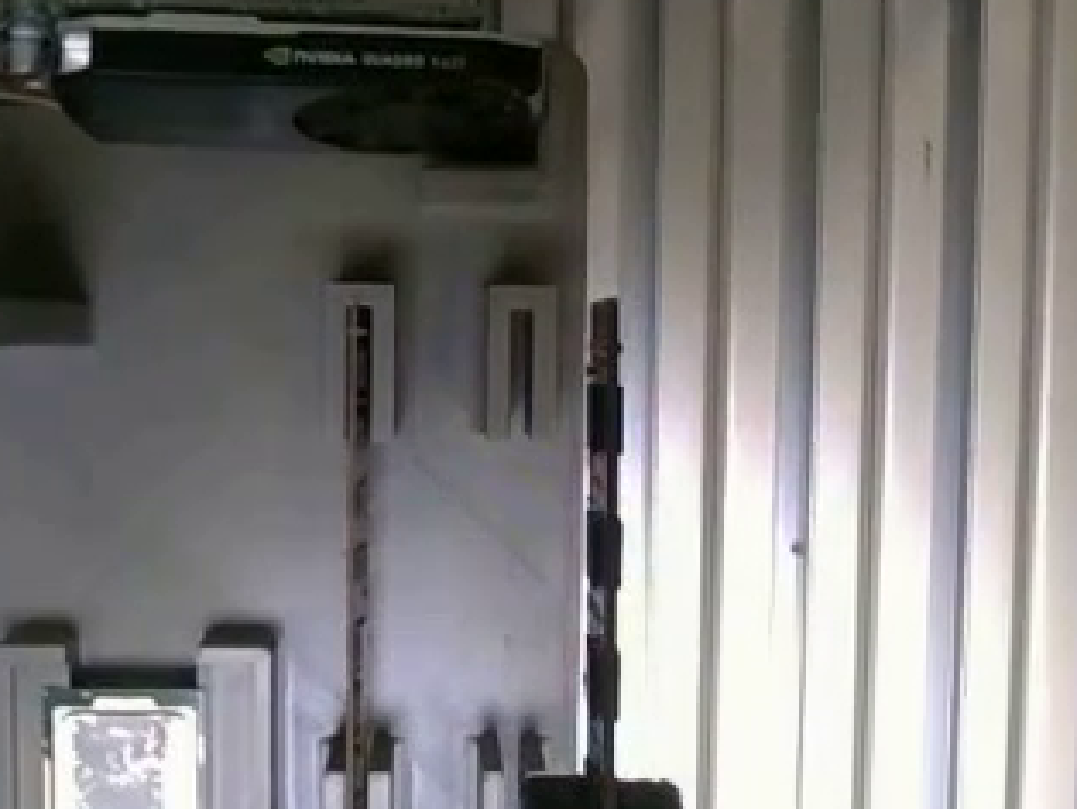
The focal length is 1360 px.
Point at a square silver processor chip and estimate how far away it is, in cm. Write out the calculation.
Pixel: (128, 749)
Endpoints: (49, 767), (200, 767)
Apparent size = 200 − 49 = 151 px
Actual size ≈ 3.5 cm
Distance = focal length × actual size ÷ apparent size = 1360 × 3.5 ÷ 151 = 31.5 cm
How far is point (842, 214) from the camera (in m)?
0.331
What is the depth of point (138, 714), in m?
0.312
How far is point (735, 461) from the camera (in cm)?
33.3
